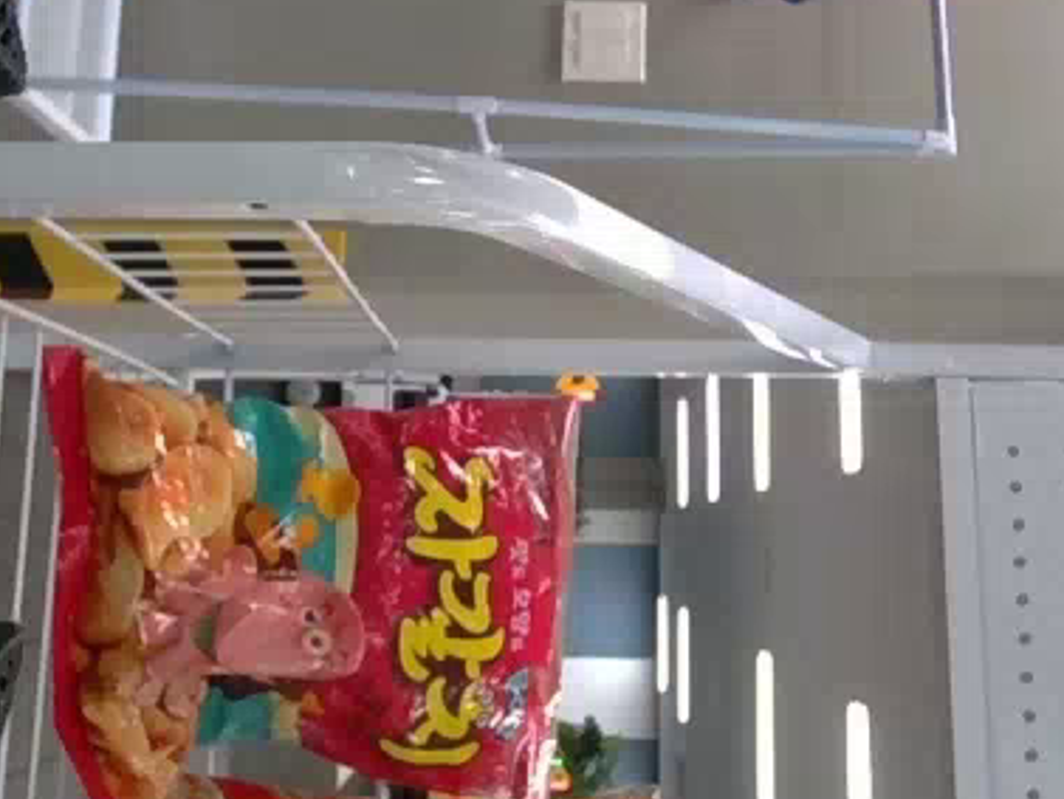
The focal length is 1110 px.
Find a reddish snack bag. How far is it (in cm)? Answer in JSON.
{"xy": [464, 520], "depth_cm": 42.9}
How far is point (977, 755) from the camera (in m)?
0.462
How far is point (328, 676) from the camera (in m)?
0.384
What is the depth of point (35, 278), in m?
1.540
